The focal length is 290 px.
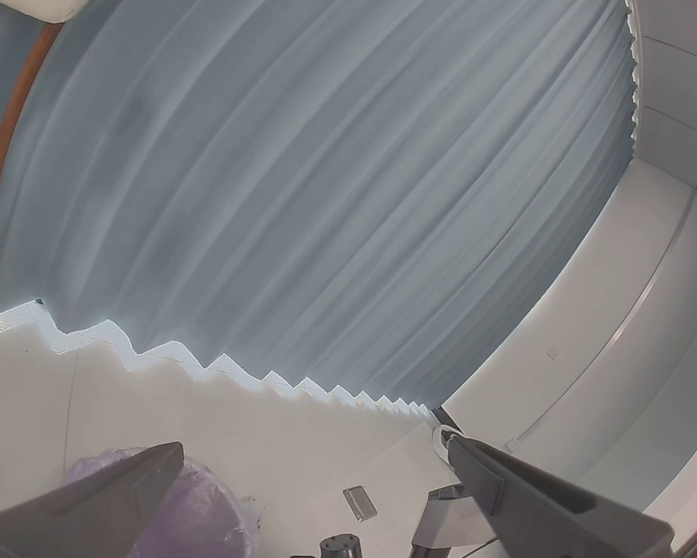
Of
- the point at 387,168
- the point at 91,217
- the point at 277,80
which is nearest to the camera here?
the point at 91,217

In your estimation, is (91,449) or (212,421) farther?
(212,421)

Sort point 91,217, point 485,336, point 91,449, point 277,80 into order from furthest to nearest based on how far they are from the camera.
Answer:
point 485,336
point 277,80
point 91,217
point 91,449

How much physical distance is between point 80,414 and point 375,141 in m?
0.955

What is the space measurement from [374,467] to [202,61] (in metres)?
1.354

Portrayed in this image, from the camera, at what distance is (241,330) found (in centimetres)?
84.6

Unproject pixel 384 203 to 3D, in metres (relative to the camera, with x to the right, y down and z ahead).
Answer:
(0.113, -0.236, 0.890)

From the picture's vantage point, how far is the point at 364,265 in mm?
961

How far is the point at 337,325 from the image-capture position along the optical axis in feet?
3.412

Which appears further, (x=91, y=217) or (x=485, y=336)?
(x=485, y=336)

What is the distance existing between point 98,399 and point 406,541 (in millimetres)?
1014

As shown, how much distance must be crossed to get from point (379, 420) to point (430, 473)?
0.387 m

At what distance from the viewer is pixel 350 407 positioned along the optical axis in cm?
127.3

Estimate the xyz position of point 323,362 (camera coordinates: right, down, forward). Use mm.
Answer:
(-96, 331, 1103)

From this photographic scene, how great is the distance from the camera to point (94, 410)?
417mm

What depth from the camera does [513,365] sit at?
73.42 inches

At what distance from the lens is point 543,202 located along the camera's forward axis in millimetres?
1327

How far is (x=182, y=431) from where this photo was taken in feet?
1.822

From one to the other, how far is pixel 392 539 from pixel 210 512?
0.741 meters

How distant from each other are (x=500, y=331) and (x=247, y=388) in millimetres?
1632

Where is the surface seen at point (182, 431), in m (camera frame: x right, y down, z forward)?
(-0.394, 0.366, 0.557)

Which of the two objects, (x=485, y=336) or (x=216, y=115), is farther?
(x=485, y=336)

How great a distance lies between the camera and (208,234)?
0.578m
